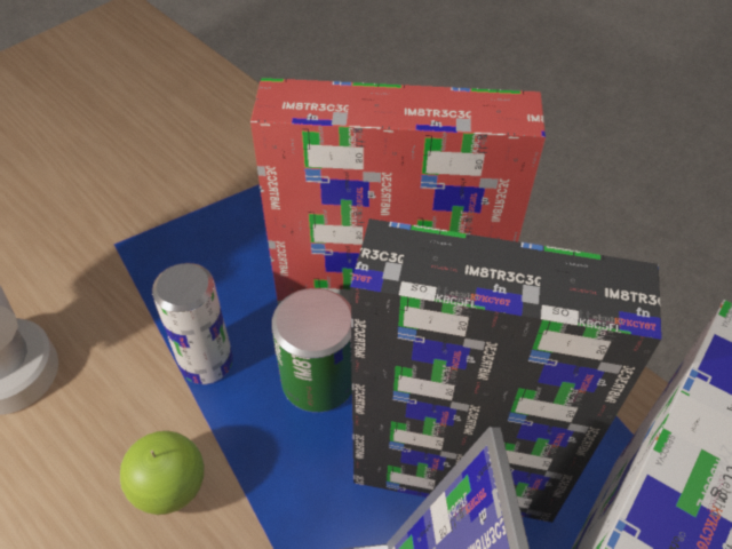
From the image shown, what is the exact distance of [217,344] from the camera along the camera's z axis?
0.706 meters

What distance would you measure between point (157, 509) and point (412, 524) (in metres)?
0.217

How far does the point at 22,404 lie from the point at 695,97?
2006 millimetres

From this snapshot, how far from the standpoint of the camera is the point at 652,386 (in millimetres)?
753

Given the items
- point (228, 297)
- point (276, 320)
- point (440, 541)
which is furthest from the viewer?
point (228, 297)

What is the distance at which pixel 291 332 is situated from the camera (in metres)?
0.656

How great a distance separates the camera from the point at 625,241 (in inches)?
71.53

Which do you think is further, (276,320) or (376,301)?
(276,320)

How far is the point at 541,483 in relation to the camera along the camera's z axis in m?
0.607

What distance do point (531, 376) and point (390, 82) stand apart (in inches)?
70.84

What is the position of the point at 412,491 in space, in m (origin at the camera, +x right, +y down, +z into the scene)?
(0.041, 0.194, 0.674)

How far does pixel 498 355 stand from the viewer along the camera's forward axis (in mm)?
473

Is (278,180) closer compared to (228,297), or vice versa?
(278,180)

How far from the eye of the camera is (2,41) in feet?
7.474

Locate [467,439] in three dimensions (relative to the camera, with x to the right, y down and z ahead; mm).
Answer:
(77, 126, 573)

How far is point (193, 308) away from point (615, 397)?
0.352 meters

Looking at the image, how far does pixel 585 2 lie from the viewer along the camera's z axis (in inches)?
95.48

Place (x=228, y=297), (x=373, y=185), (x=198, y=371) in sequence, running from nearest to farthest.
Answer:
(x=373, y=185) < (x=198, y=371) < (x=228, y=297)

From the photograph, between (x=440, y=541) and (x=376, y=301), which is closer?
(x=376, y=301)

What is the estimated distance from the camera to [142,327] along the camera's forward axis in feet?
2.595

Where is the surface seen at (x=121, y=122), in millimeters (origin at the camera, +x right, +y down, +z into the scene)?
(-319, -198, 984)

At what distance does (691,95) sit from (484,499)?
78.28 inches

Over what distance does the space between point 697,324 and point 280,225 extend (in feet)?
4.304
